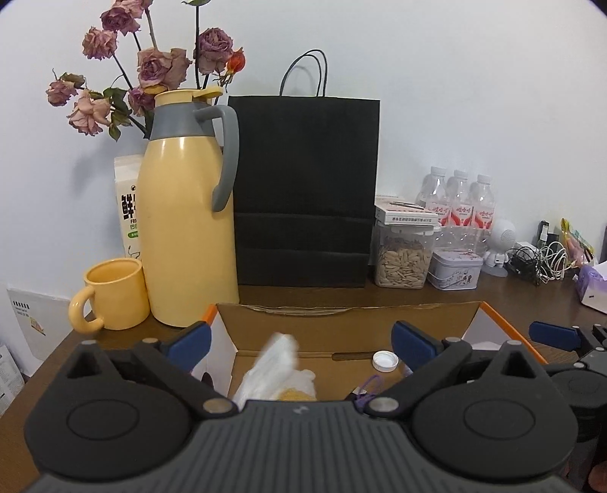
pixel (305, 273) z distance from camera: 49 cm
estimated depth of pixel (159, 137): 30 cm
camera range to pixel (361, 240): 47 cm
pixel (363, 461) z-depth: 4 cm
